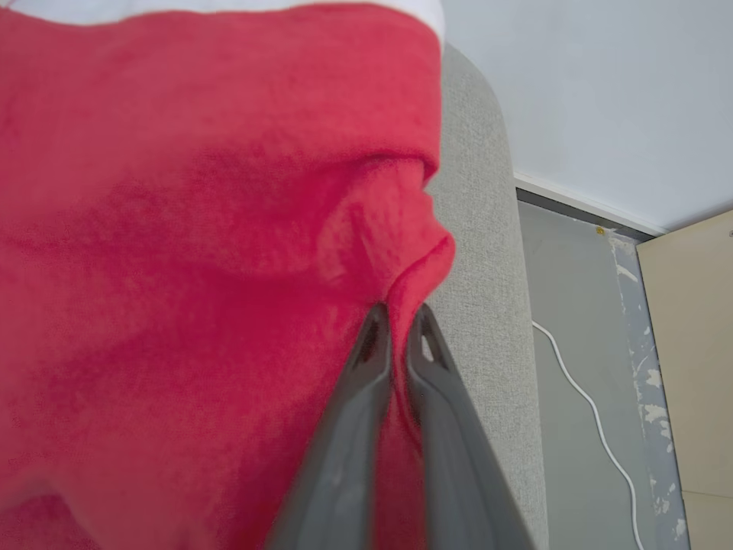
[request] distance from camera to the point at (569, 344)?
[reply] Roughly 68.3 cm.
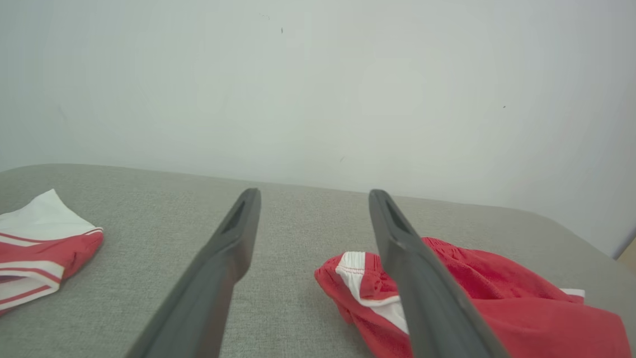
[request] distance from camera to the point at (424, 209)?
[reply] Roughly 49.1 cm.
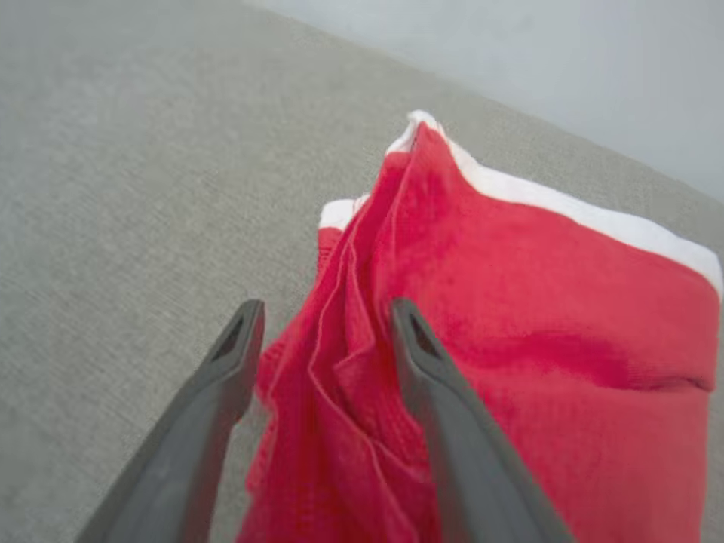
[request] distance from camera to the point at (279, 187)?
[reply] Roughly 19.2 cm.
